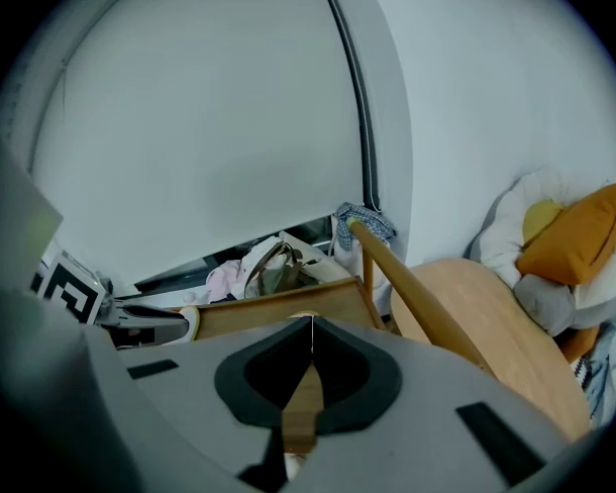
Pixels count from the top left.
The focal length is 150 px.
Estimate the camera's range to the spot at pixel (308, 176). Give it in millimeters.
Looking through the camera, the spot at pixel (308, 176) is about 609 mm away.
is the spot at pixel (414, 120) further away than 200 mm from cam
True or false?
true
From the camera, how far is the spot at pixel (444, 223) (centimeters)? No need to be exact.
From where the picture was taken, the spot at pixel (444, 223) is about 46 cm away.
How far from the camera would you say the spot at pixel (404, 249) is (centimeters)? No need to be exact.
Relative to the camera, the spot at pixel (404, 249) sits at a depth of 52 cm.
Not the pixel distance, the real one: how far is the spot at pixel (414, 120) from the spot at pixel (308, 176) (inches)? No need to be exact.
The direct distance between the spot at pixel (414, 120) and the spot at pixel (308, 176) works out to 17 in.
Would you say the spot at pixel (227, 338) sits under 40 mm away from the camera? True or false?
false
